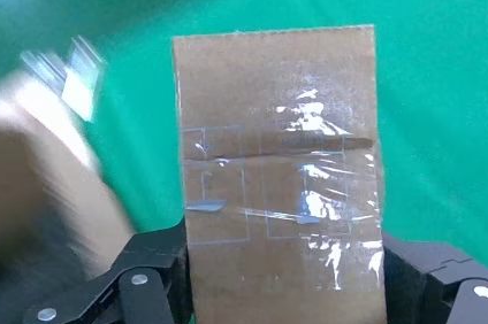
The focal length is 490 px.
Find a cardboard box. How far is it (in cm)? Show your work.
Position in the image: (277, 116)
Edges: (189, 241), (379, 231)
Span in the image = √((379 − 189)² + (241 − 231)²) = 190 px
Physical span ≈ 5.0 cm
Depth = focal length × physical span / span in the image = 490 × 5.0 / 190 = 12.9 cm
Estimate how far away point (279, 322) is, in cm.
13.2
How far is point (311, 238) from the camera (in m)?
0.13
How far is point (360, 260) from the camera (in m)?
0.13
